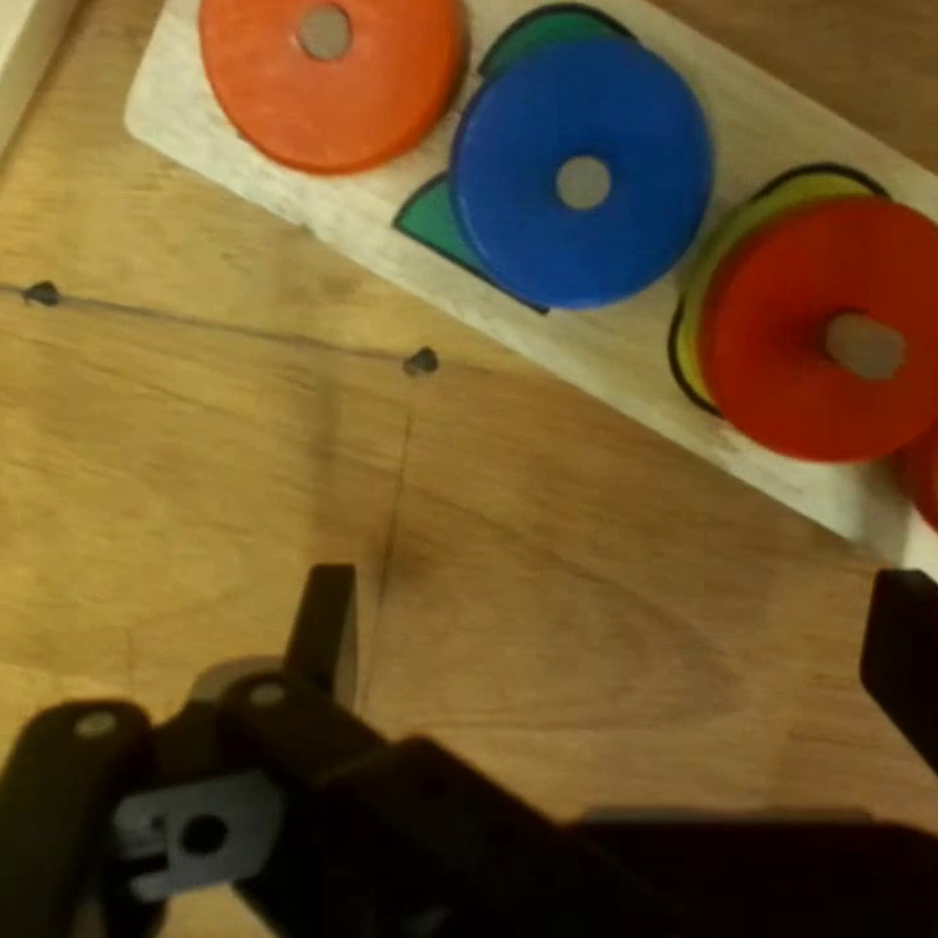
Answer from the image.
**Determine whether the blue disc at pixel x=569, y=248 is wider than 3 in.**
No

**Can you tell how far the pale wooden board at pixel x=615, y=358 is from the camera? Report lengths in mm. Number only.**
160

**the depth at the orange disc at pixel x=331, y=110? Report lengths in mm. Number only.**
141

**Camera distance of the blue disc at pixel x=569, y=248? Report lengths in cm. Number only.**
14.1

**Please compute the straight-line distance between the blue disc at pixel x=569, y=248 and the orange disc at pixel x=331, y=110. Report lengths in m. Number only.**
0.041

